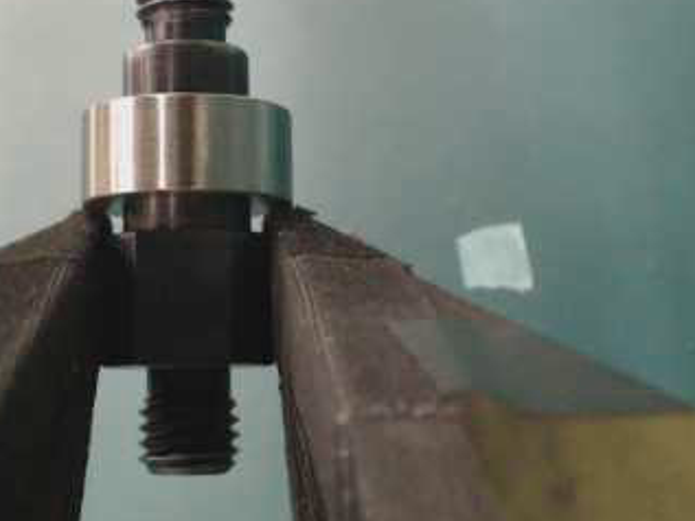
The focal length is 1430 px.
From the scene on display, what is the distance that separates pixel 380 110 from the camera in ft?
0.799

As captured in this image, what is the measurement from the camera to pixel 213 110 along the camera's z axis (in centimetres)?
15.4

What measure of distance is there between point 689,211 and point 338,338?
0.138m

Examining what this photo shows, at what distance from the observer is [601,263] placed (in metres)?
0.228

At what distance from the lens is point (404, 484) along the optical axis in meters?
0.076

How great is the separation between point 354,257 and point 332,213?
0.104 metres

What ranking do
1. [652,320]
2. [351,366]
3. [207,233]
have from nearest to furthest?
1. [351,366]
2. [207,233]
3. [652,320]

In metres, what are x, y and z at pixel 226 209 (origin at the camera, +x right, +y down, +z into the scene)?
(-0.013, -0.006, 0.155)

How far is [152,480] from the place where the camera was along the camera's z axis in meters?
0.230

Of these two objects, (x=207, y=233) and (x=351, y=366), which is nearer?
(x=351, y=366)

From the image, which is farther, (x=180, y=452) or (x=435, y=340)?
(x=180, y=452)

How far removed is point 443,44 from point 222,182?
10.2cm

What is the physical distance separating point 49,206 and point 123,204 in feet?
0.310

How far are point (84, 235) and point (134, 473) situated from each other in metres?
0.092

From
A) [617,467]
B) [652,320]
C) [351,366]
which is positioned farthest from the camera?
[652,320]

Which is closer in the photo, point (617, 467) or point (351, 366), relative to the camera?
point (617, 467)

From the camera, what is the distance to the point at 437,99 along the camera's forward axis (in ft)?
0.796

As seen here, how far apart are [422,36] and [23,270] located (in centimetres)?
13.7

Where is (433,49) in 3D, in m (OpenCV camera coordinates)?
(0.015, -0.036, 0.246)

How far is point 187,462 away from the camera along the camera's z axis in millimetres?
155

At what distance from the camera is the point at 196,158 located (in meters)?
0.153

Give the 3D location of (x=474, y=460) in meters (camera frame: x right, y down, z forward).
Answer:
(0.007, 0.011, 0.077)

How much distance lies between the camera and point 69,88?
25.6 cm
